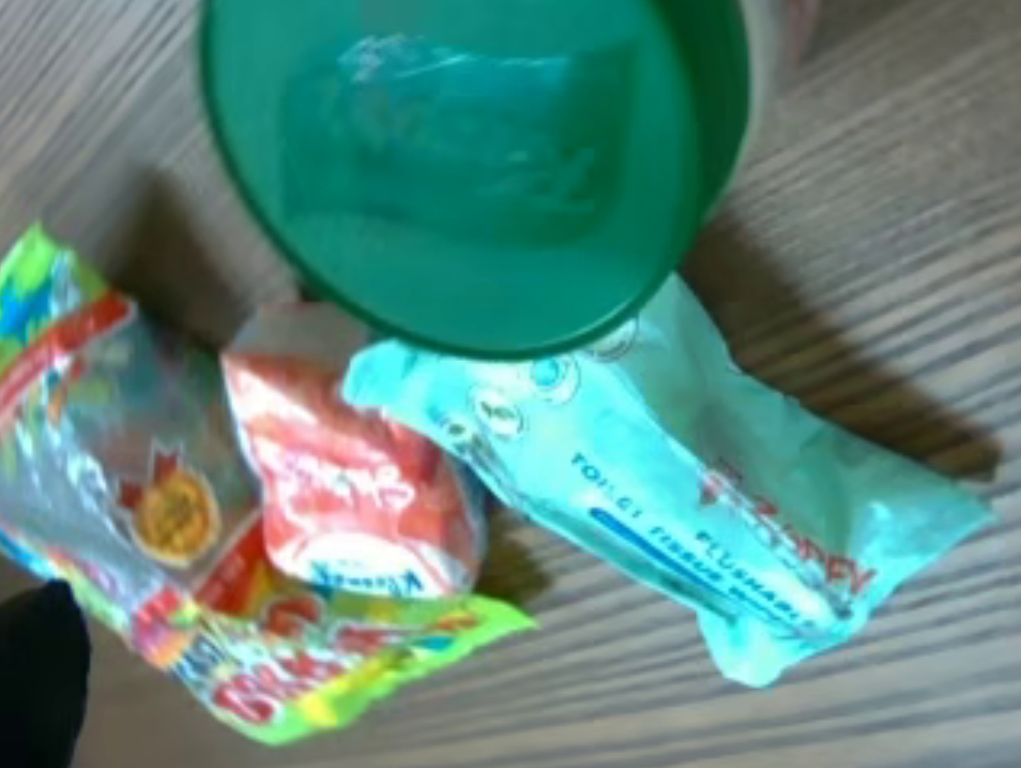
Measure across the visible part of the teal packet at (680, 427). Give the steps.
Real span ≈ 5.0 cm
Endpoints: (590, 552), (730, 360)
Span in the image = sqrt((730 - 590)^2 + (552 - 360)^2) = 238 px
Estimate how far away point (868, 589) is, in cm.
20.5
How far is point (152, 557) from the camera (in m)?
0.264
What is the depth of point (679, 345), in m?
0.205
